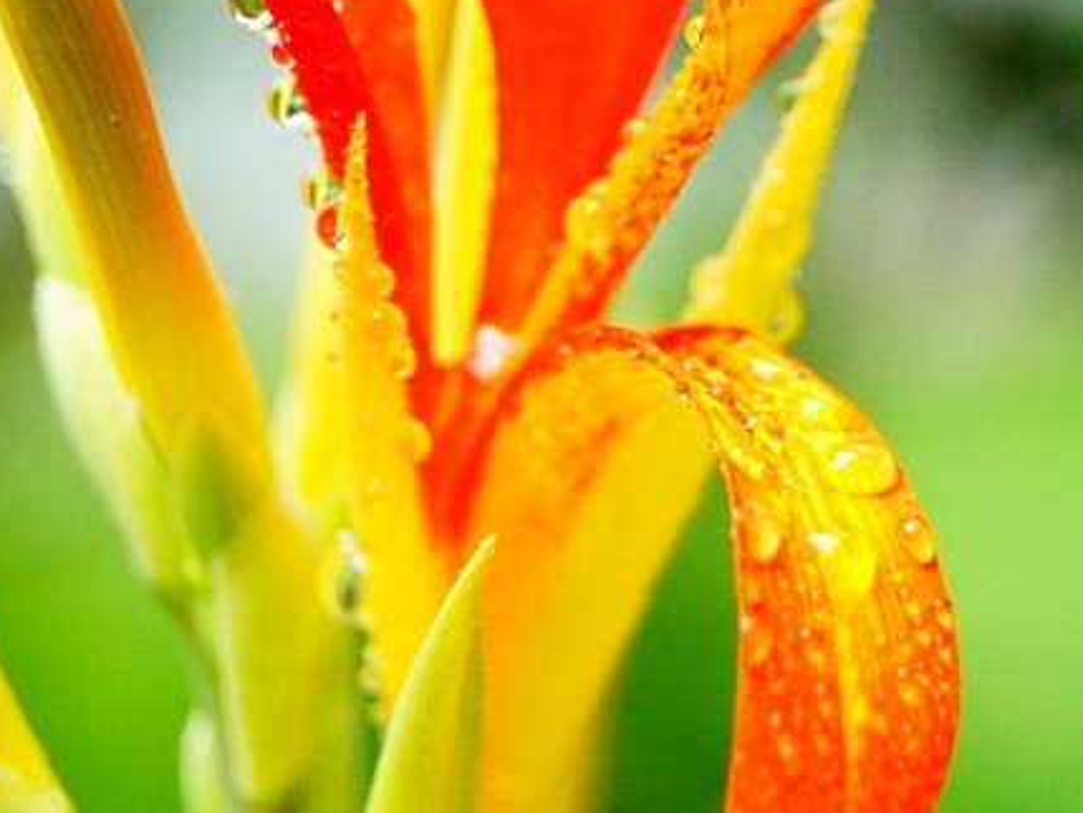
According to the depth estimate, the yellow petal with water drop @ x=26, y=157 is 6.9 inches from the camera.
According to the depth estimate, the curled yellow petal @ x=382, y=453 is 6.4 inches from the camera.
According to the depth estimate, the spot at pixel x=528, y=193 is 6.6 inches from the camera.
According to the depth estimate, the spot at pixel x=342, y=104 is 6.1 inches from the camera.
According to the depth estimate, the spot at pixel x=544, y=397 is 6.3 inches from the camera.
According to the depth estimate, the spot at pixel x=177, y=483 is 6.6 inches from the camera.
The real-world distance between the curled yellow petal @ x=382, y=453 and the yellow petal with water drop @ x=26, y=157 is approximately 1.0 inches.
